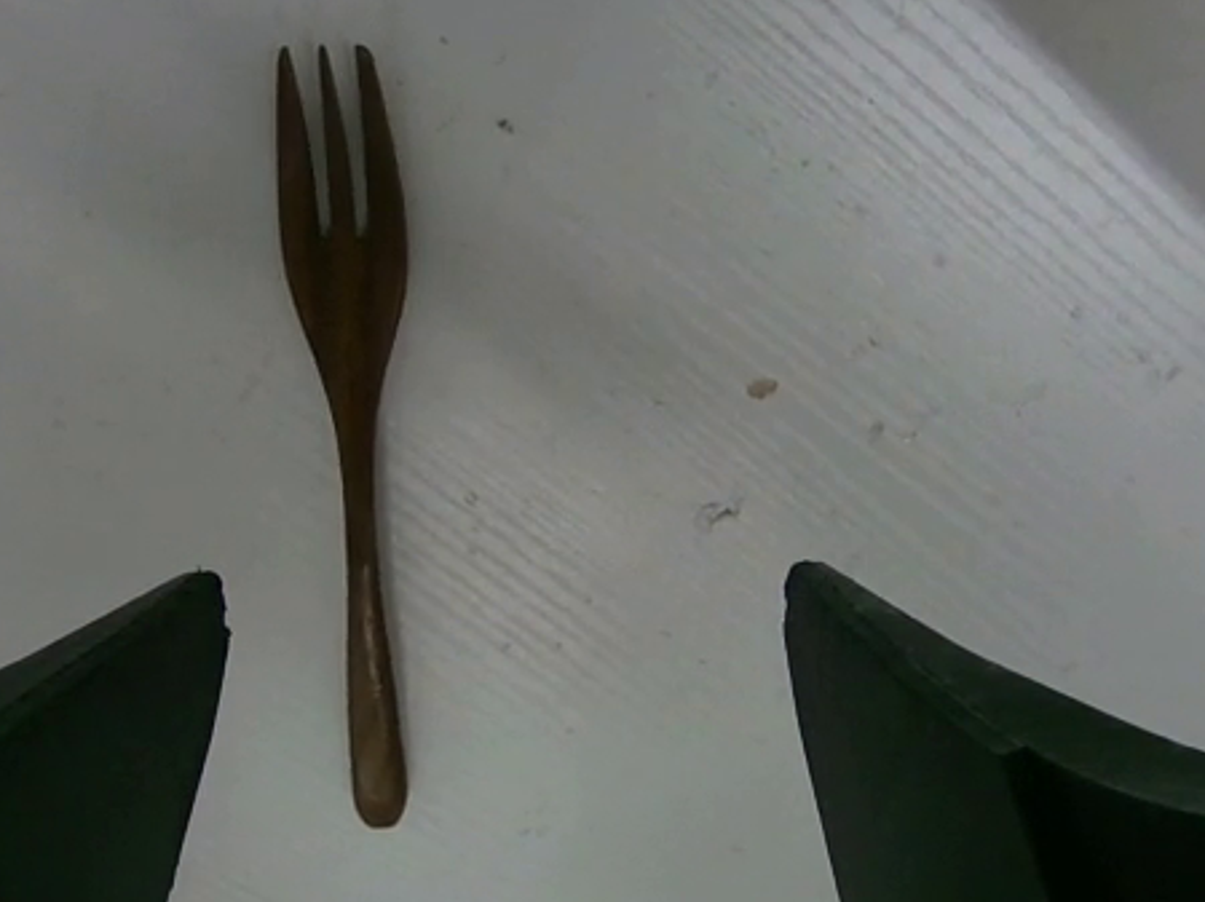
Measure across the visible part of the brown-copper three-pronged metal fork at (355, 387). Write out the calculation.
Physical size ≈ 16.1 cm
Edge pixels: (330, 64), (389, 825)
Size in pixels = √((389 − 330)² + (825 − 64)²) = 763 px
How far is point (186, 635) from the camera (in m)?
0.13
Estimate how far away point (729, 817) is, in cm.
23.9
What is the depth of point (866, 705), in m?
0.11
